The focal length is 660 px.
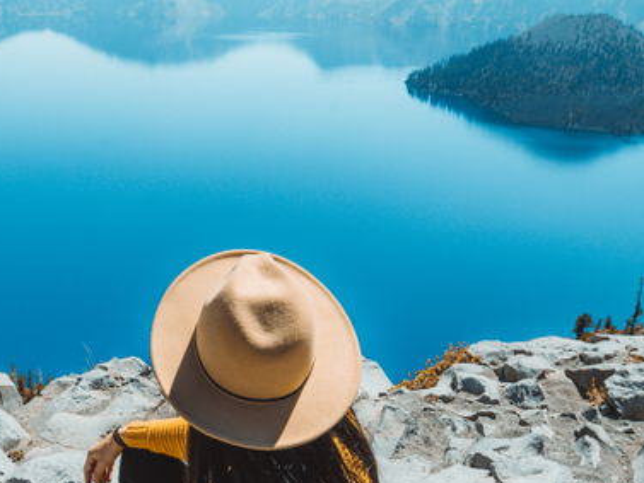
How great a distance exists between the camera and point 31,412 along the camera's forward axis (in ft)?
27.6

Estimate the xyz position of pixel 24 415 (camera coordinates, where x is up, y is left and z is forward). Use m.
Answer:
(-2.44, 4.11, 8.34)

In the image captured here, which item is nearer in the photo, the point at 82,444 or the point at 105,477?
the point at 105,477

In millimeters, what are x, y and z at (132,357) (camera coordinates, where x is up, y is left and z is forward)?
(-1880, 3050, 10032)

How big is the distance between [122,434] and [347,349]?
1636 millimetres

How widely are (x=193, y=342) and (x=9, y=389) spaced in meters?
7.53

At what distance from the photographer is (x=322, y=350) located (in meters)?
2.61

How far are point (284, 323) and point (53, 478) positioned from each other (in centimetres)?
455

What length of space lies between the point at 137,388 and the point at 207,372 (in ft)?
24.0

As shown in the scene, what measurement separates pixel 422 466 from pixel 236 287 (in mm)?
5375

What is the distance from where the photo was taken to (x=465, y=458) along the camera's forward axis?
724 centimetres

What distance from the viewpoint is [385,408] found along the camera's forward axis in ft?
28.4

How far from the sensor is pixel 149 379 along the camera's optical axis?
373 inches

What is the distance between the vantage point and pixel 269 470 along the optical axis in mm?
2339

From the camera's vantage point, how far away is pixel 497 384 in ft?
30.0

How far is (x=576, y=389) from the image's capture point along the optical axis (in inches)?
362

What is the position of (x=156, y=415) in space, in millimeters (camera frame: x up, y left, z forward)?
(-2213, 2114, 7964)

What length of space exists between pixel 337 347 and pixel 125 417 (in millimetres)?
6507

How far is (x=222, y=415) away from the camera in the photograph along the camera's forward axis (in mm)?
2284
